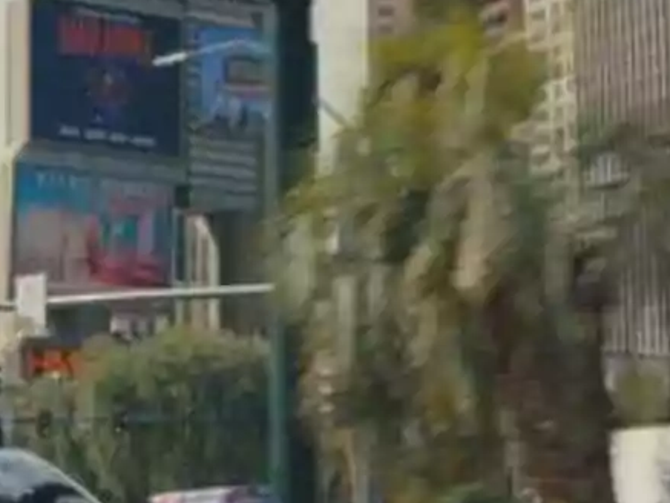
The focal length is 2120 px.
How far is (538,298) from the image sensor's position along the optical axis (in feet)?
59.8

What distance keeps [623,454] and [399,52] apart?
1378 centimetres

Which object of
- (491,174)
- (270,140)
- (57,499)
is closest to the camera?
(57,499)

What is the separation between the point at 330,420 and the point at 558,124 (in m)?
3.65

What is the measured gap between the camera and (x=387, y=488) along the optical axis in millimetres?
20929

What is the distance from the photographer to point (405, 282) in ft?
61.0

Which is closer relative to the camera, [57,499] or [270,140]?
[57,499]

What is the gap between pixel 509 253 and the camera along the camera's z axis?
58.8 ft

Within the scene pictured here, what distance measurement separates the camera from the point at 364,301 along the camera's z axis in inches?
756

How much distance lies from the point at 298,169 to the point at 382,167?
11.6 feet

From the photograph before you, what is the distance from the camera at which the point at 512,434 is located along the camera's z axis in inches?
753

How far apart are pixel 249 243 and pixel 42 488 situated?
40.8 ft

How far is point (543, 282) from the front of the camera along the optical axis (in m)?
18.1

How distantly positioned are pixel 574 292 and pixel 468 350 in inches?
40.8

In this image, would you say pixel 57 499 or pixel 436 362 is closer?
pixel 57 499

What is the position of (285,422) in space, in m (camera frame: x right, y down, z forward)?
(-0.59, 2.05, 25.41)

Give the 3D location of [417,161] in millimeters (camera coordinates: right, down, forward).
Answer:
(718, -781, 18688)

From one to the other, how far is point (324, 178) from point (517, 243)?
2.36m

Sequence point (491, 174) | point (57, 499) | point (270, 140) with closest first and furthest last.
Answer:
point (57, 499) → point (491, 174) → point (270, 140)

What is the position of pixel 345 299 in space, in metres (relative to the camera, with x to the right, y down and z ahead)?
(0.10, 0.44, 19.30)

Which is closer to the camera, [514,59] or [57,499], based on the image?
[57,499]

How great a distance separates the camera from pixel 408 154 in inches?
737

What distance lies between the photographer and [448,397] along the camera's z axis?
1881 centimetres
